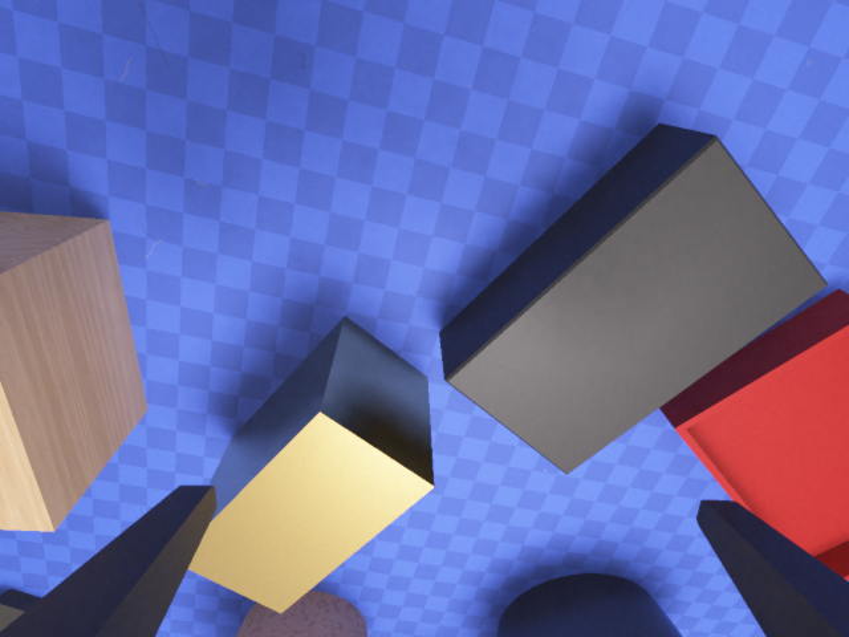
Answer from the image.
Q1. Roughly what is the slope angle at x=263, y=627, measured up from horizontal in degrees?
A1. 81

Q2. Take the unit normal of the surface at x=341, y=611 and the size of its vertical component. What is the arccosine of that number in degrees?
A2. 78

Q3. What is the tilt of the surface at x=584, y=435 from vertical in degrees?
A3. 90

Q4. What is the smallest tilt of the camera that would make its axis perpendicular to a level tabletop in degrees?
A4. 27

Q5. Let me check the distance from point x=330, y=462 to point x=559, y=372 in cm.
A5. 7.1

